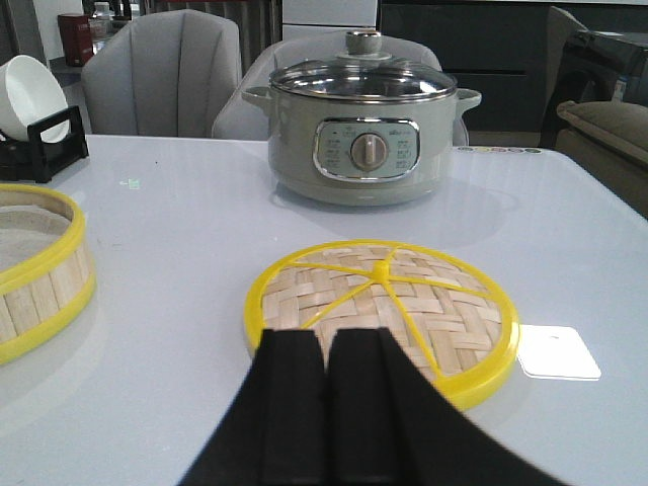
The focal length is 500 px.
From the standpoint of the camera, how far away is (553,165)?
32.13 inches

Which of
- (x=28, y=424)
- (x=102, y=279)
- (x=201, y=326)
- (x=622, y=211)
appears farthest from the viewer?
(x=622, y=211)

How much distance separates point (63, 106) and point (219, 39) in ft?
2.500

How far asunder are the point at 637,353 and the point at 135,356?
391 mm

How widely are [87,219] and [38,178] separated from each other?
154 mm

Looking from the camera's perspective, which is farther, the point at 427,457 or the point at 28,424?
the point at 28,424

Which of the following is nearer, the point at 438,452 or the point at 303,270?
the point at 438,452

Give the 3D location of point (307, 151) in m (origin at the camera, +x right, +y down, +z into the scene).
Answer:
(-0.016, -0.095, 0.591)

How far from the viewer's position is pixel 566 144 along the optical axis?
1.659 m

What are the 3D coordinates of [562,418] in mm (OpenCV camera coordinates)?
(161, 125, 335)

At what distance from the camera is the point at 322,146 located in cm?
57.5

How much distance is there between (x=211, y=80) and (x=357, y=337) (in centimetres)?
140.5

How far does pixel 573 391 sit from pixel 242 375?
9.34 inches

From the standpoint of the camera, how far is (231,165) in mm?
781

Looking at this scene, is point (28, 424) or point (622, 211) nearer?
point (28, 424)

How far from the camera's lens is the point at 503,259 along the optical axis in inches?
20.80

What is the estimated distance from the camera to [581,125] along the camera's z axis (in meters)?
1.567

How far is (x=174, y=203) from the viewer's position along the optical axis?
2.120ft

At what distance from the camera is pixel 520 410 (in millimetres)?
340

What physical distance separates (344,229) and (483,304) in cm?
21.4

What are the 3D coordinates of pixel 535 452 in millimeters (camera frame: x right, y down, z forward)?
(132, 136, 310)

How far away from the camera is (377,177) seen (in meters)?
0.579

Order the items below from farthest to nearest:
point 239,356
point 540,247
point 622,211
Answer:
point 622,211, point 540,247, point 239,356
